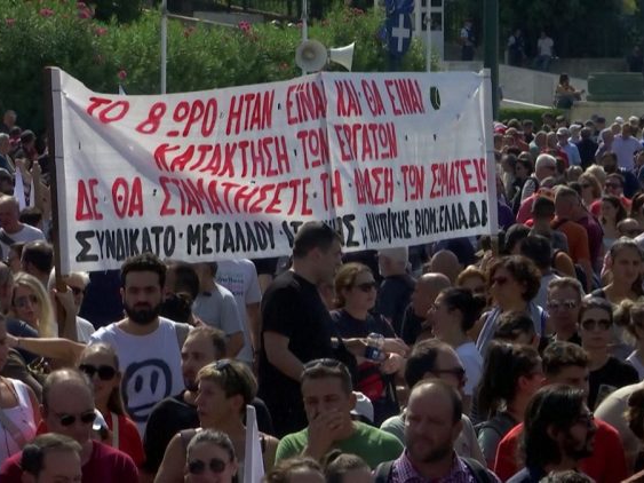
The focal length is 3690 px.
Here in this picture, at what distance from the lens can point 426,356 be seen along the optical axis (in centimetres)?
1476

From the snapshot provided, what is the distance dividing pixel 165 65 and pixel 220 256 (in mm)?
30905

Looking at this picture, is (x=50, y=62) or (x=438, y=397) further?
(x=50, y=62)

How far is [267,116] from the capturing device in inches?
793

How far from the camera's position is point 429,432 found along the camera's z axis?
12207 millimetres

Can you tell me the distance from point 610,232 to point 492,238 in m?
7.02

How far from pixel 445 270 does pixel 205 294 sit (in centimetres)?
288

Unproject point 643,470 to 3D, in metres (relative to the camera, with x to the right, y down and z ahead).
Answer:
(1.18, 0.84, 13.59)

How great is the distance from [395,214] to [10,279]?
3.97 metres

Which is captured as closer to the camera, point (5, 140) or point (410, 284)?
point (410, 284)

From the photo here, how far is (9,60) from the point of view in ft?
179

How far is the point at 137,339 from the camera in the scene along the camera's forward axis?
54.8 feet

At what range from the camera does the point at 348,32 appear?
7113 cm

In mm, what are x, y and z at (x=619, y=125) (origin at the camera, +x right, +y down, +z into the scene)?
(4478, -1748, 55550)

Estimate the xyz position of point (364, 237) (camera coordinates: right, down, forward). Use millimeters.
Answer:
(238, -22, 20707)

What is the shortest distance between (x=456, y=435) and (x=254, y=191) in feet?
23.7

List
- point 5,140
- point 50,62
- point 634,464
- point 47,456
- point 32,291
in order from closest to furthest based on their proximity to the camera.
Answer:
1. point 47,456
2. point 634,464
3. point 32,291
4. point 5,140
5. point 50,62

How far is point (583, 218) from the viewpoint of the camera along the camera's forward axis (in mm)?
26630

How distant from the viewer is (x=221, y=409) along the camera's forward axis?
45.7ft

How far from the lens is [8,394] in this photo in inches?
575

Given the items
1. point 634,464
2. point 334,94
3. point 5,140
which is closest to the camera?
point 634,464

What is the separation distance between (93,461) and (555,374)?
2.86 metres
